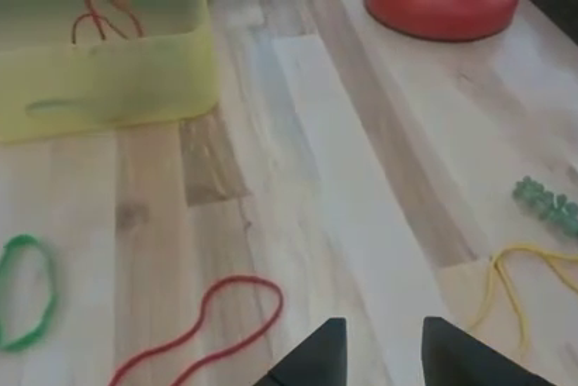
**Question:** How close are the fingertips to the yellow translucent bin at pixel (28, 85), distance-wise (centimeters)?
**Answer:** About 30.0 centimetres.

